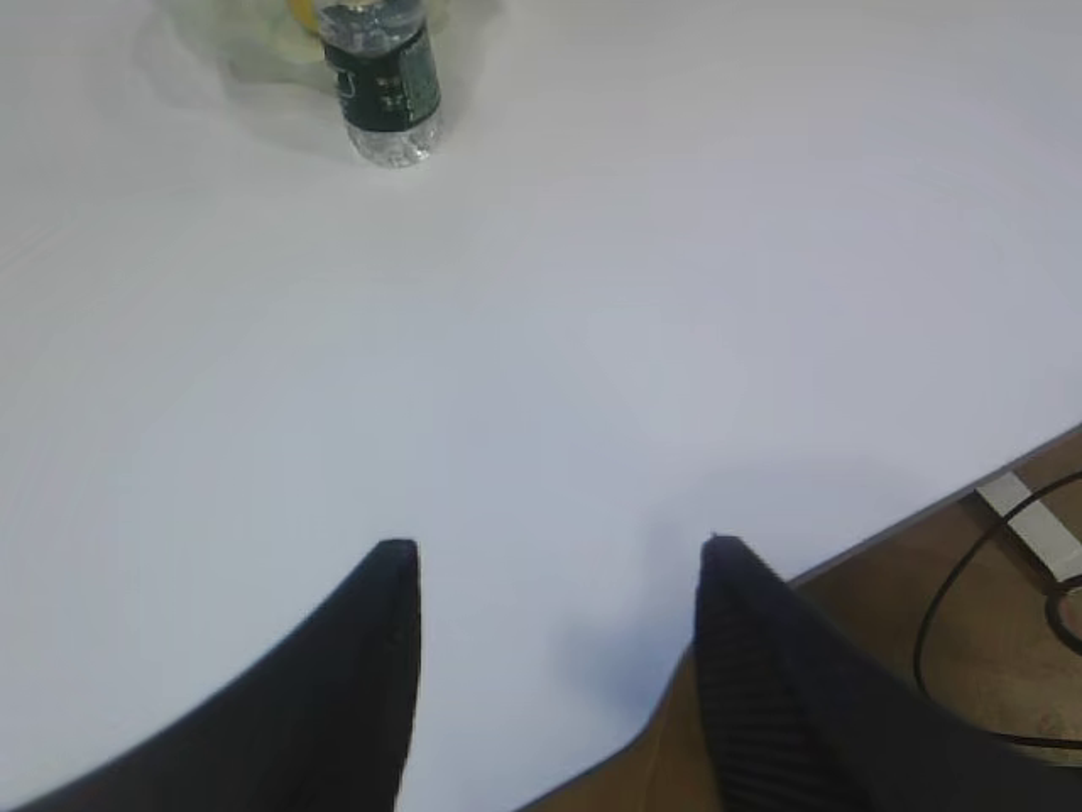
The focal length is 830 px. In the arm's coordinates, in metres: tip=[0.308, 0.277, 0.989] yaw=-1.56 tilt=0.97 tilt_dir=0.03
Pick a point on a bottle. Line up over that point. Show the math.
Bottle: pixel (377, 46)
Spot straight below the gripper: (562, 811)
Offset right in the picture ≈ -0.096 m
Offset up in the picture ≈ 0.354 m
Picture right, in the arm's axes = (cos(yaw), sin(yaw)) = (cos(-1.56), sin(-1.56)) = (0.011, -1.000)
Picture up, in the arm's axes = (-sin(yaw), cos(yaw)) = (1.000, 0.011)
Move = offset right * picture right + offset up * picture up = -0.096 * (0.011, -1.000) + 0.354 * (1.000, 0.011) = (0.353, 0.100) m
Goal = tip + move = (0.308, 0.277) + (0.353, 0.100) = (0.661, 0.377) m
Length of the move = sqrt(0.353^2 + 0.100^2) = 0.367 m
Lined up to begin with (within 0.02 m)? 0.367 >= 0.02, so no
